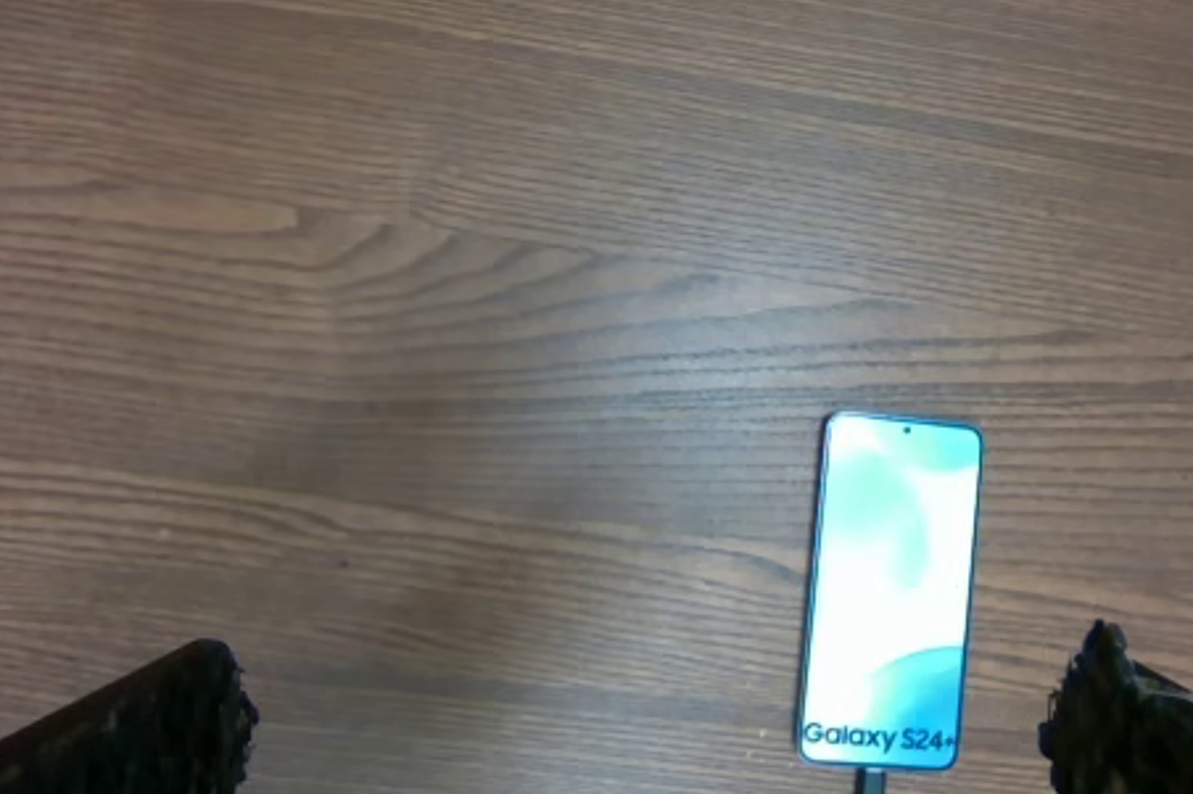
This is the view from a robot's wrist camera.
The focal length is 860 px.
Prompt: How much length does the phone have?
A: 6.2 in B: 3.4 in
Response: A

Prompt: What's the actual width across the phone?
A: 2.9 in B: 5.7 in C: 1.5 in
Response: A

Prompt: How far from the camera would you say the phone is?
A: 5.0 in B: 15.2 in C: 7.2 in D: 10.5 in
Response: B

